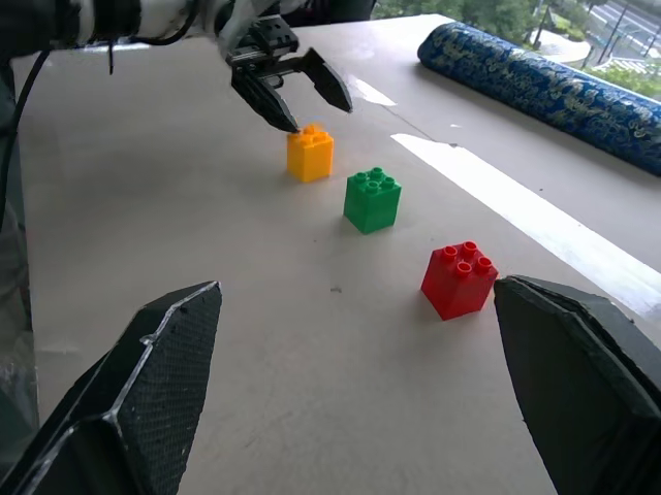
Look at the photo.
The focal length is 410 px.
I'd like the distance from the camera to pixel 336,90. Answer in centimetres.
around 38.2 cm
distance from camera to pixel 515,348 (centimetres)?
around 9.0 cm
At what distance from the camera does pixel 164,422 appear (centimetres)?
around 6.9 cm
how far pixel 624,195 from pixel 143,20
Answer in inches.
around 17.8 in
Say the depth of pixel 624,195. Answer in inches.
around 15.0 in
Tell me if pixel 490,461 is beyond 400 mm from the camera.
no
